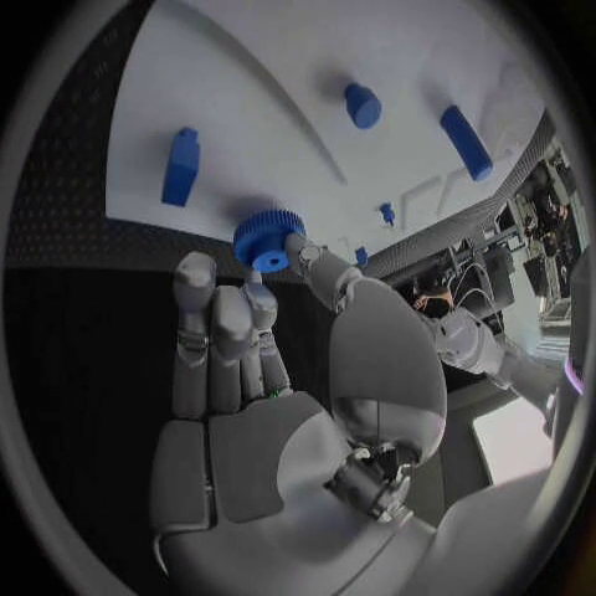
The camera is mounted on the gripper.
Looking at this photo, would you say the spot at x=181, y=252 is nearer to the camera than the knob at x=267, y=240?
No
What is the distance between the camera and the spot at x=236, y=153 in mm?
78
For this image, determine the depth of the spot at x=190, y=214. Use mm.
108
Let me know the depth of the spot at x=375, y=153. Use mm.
92
